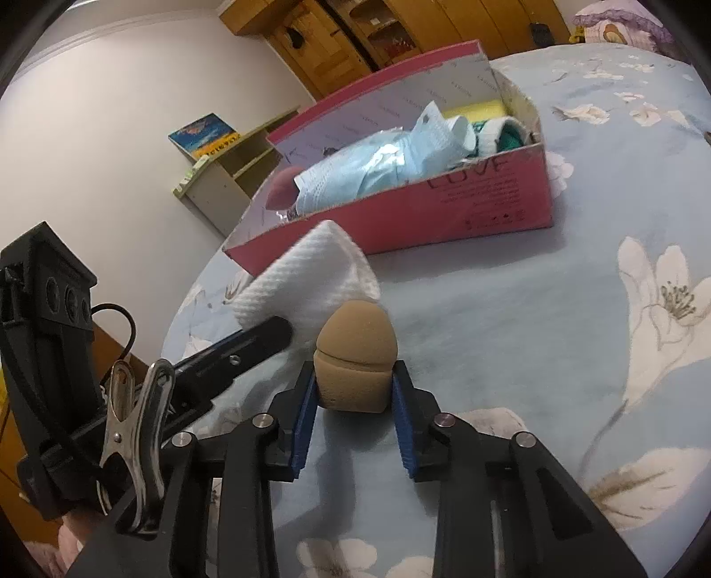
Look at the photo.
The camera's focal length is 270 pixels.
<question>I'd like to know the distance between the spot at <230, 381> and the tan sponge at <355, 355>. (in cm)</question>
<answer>6.2</answer>
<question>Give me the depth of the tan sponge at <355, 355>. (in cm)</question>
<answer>10.4</answer>
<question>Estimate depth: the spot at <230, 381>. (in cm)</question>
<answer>11.4</answer>
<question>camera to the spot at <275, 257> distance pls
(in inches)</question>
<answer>8.7</answer>
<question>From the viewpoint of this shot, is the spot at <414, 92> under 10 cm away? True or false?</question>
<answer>false</answer>
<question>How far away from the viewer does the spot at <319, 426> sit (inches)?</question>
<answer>5.0</answer>
